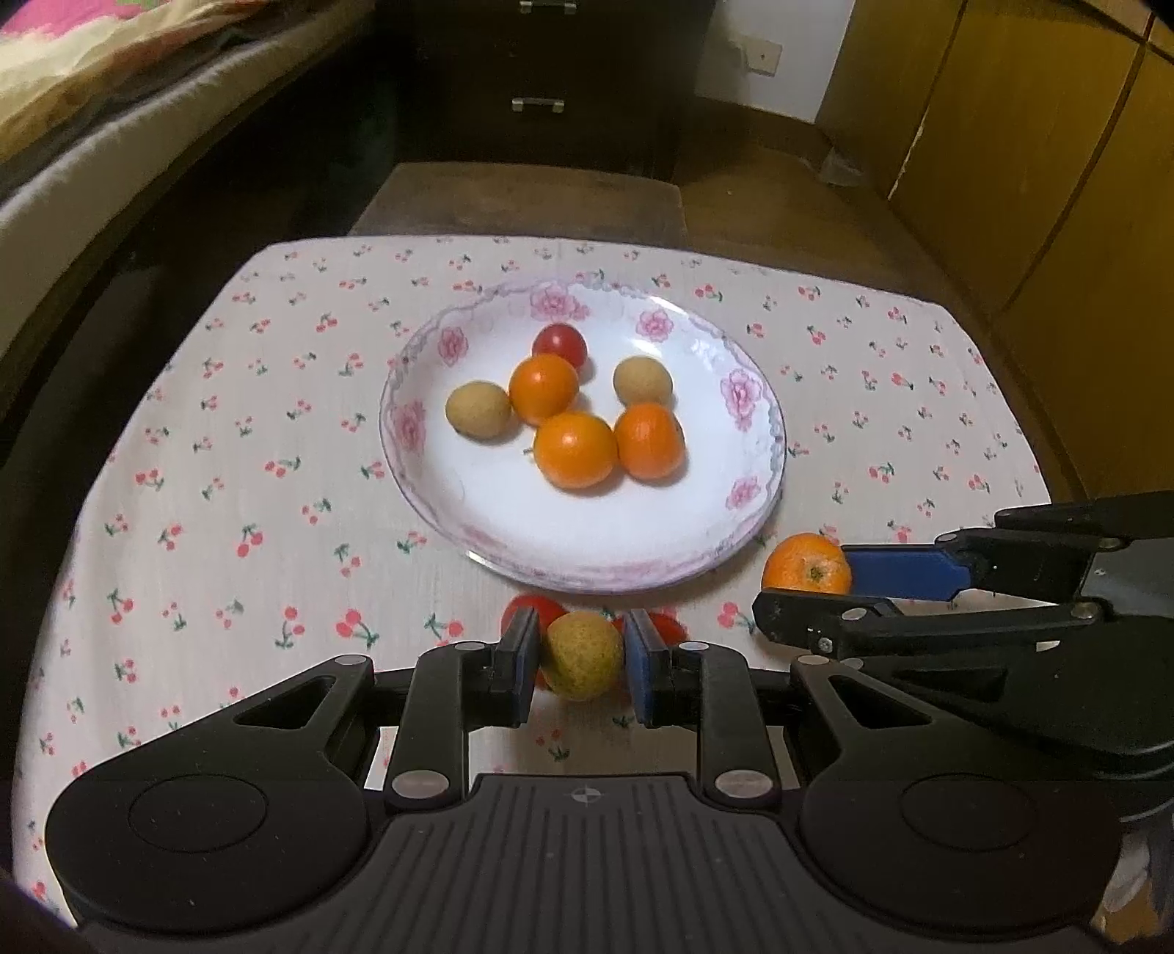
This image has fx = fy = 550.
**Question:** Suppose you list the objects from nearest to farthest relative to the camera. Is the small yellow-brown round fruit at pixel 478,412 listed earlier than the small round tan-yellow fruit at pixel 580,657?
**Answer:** No.

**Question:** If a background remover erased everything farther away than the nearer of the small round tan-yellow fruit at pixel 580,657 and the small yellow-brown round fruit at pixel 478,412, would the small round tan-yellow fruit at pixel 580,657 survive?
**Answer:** Yes.

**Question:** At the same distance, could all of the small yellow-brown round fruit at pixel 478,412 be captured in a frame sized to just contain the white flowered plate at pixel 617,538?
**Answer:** Yes.

